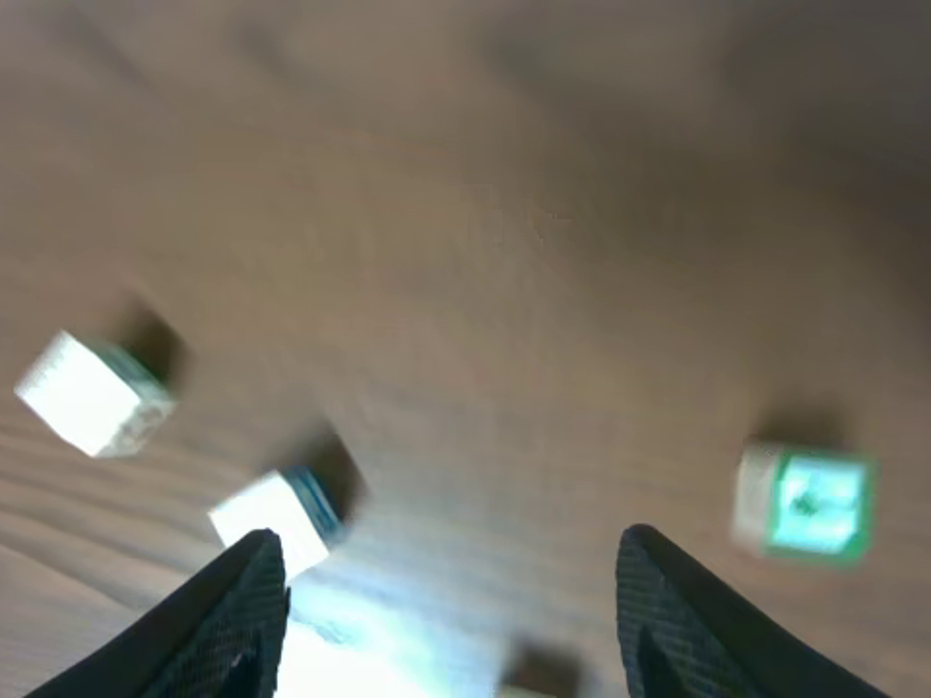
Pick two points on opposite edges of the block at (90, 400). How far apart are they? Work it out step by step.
Actual size ≈ 3.9 cm
Edge pixels: (60, 437), (129, 355)
Apparent size = √((129 - 60)² + (437 - 355)²) = 107 px
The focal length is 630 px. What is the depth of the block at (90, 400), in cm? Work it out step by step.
Depth = focal length · actual size / apparent size = 630 · 3.9 / 107 = 23.0 cm
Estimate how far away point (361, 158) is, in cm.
25.6
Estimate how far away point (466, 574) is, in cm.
23.8
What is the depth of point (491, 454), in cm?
24.0
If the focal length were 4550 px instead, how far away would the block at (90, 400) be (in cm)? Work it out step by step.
Depth = focal length · actual size / apparent size = 4550 · 3.9 / 107 = 165.8 cm
